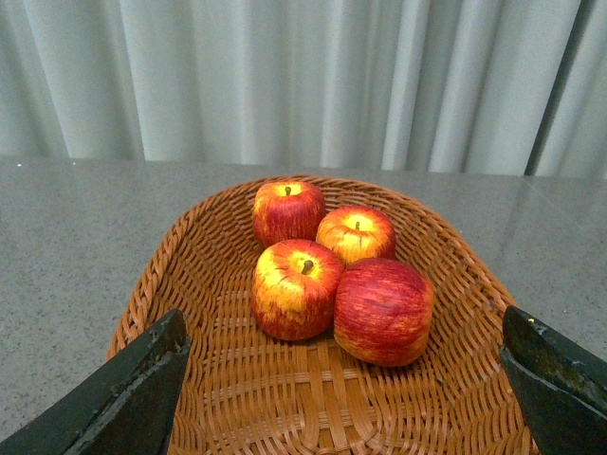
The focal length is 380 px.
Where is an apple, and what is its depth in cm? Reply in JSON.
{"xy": [384, 299], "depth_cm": 22.7}
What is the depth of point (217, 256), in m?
0.344
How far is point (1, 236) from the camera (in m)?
0.417
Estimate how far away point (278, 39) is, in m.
0.566
